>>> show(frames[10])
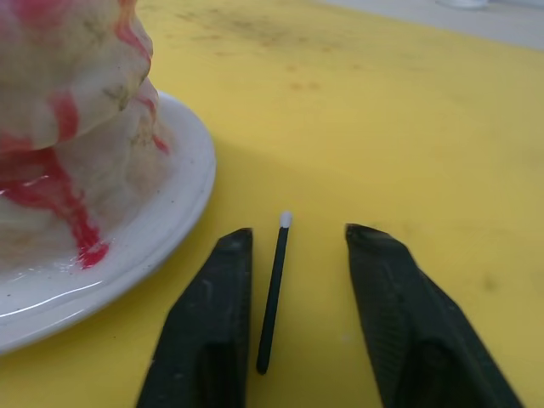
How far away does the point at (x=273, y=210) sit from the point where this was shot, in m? About 0.117 m
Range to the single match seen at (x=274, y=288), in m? About 0.095 m
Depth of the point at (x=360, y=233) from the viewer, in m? About 0.098 m
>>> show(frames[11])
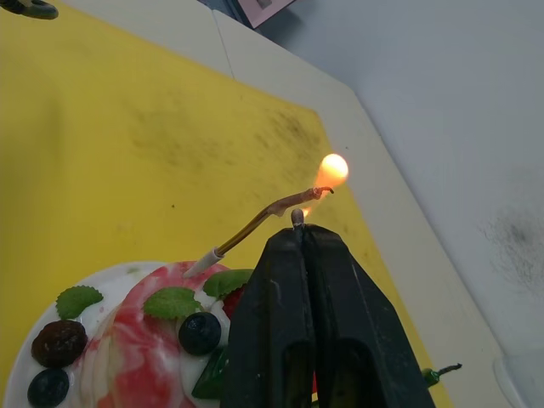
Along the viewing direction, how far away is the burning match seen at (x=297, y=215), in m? About 0.113 m
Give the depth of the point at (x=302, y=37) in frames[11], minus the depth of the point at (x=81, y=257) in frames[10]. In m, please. 0.912 m
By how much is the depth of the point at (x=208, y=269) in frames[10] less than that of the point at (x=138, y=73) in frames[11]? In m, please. 0.231 m
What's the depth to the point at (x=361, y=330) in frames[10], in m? About 0.088 m
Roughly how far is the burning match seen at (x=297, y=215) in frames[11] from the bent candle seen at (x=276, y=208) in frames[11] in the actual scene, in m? About 0.011 m
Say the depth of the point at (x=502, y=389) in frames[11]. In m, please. About 0.428 m
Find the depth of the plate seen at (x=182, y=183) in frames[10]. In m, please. About 0.101 m
